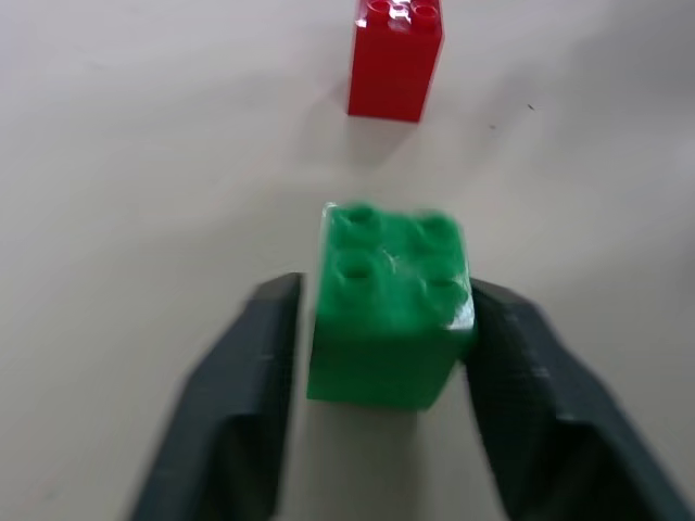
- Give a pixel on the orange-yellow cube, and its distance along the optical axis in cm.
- I don't see the orange-yellow cube anywhere in the frame.
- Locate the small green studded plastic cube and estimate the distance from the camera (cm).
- (389,307), 8.5 cm
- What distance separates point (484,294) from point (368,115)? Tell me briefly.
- Measured in 3D, the distance from point (484,294) to point (368,115) is 11.4 cm.
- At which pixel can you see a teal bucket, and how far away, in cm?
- I can't see the teal bucket here.
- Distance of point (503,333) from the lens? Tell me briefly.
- Along the camera's viewing axis, point (503,333) is 7.7 cm out.
